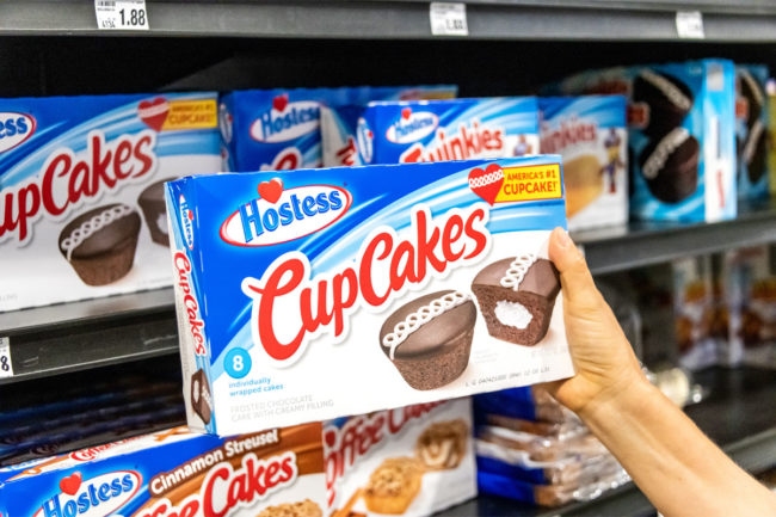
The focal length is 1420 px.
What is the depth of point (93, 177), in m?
1.03
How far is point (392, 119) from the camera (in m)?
1.07
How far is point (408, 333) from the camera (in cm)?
91.9
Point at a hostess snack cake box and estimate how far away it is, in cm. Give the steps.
Pixel: (364, 285)
Endpoints: (178, 314), (550, 264)
Size in the image = √((550 − 178)² + (314 − 264)²) = 375 px
Actual size ≈ 24.0 cm
Distance from the camera = focal length × actual size ÷ size in the image = 1420 × 24.0 ÷ 375 = 90.9 cm
